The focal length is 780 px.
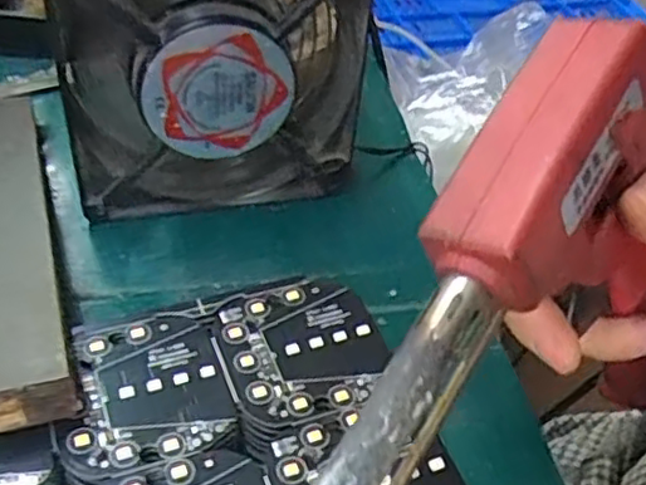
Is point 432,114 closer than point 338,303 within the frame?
No

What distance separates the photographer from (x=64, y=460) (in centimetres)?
22.0

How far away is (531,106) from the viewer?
19.6cm

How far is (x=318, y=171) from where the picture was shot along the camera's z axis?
35.5 cm

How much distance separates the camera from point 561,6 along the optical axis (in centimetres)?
128.5

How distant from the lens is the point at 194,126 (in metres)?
0.318

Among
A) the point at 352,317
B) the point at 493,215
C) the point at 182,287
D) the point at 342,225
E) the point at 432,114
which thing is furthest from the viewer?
the point at 432,114

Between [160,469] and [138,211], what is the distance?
147 mm

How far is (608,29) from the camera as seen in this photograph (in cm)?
20.2

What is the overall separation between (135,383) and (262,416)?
0.041 m

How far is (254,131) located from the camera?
1.076ft

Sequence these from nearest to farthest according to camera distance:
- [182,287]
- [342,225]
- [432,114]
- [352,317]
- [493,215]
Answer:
[493,215] → [352,317] → [182,287] → [342,225] → [432,114]

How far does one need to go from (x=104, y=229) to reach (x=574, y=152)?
21.6 cm

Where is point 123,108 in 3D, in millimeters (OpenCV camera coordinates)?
(-85, -57, 336)

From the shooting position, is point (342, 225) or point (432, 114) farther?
point (432, 114)

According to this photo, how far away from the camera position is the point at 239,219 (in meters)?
0.351

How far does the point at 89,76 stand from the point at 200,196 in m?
0.070

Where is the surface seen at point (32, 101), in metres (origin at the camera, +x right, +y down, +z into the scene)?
(-0.144, -0.070, 0.388)

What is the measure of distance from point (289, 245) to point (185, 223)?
4.7 cm

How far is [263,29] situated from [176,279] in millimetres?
106

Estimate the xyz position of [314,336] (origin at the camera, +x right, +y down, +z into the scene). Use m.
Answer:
(-0.003, 0.031, 0.260)

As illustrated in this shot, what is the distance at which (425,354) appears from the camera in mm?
175
